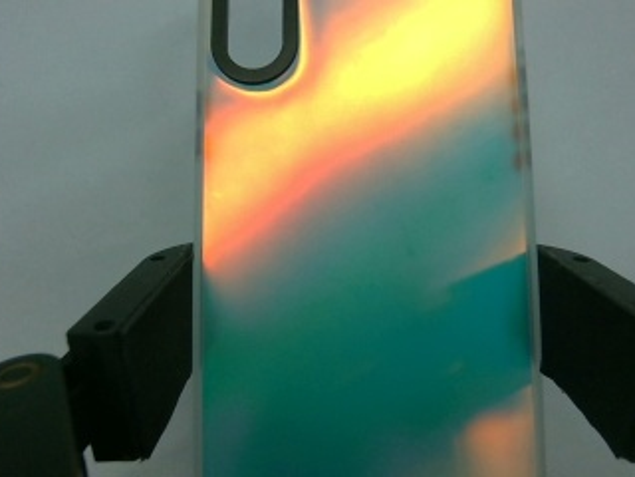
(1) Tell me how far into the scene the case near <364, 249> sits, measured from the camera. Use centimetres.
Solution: Depth: 7.9 cm.
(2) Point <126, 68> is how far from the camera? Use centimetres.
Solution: 14.0 cm from the camera.
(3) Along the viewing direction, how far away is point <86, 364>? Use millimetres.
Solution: 65 mm from the camera.
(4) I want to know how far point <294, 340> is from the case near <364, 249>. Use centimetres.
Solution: That's roughly 2.1 cm.
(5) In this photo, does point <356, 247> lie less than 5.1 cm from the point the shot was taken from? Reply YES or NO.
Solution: NO.
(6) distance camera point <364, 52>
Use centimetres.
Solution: About 8.2 cm.
